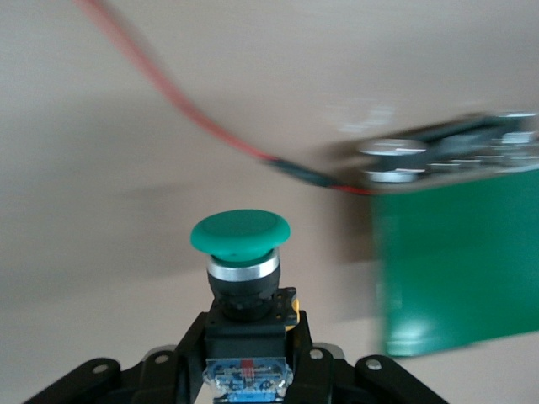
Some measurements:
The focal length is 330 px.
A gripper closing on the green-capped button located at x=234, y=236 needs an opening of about 3.7 cm.
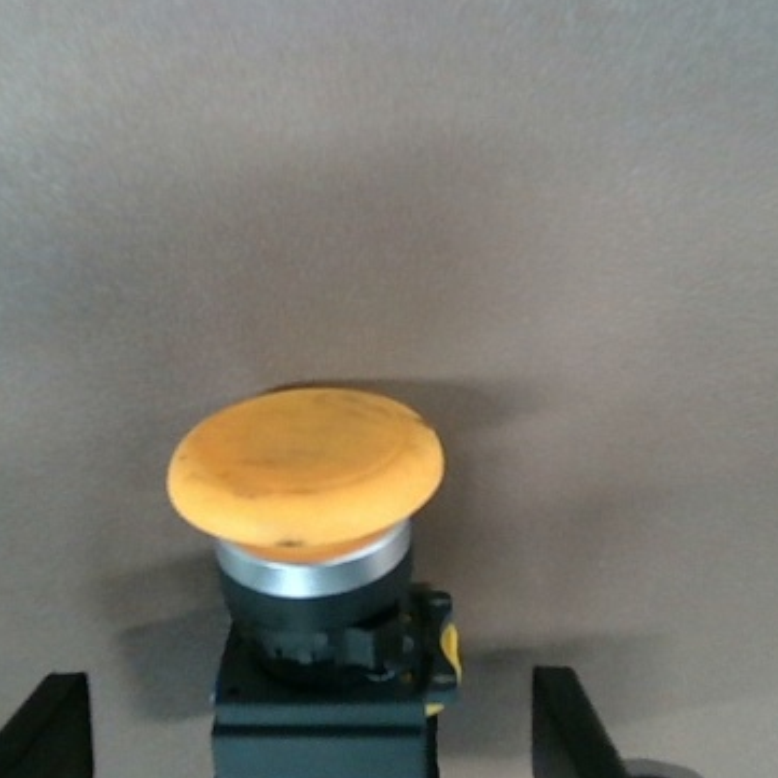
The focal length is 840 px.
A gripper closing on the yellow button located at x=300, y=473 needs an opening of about 3.8 cm.
